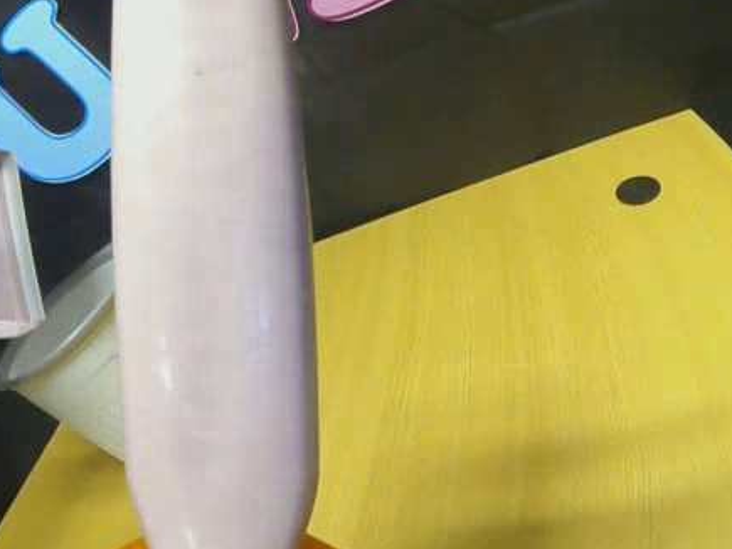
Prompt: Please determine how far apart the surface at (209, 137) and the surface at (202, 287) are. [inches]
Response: Approximately 1.2 in.

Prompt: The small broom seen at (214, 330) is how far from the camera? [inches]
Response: Approximately 3.5 in.

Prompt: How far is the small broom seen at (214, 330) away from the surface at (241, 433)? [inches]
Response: Approximately 0.8 in.

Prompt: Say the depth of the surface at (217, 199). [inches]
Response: Approximately 3.5 in.

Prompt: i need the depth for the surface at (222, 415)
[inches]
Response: Approximately 3.4 in.

